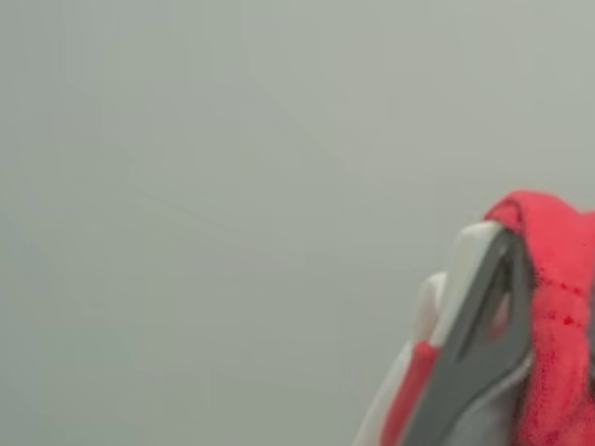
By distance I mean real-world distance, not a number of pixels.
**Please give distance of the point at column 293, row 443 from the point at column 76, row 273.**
253 millimeters

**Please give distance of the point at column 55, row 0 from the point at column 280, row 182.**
192 millimeters

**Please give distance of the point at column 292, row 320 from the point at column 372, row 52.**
234 millimeters

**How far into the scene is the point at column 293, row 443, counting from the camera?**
703 millimeters

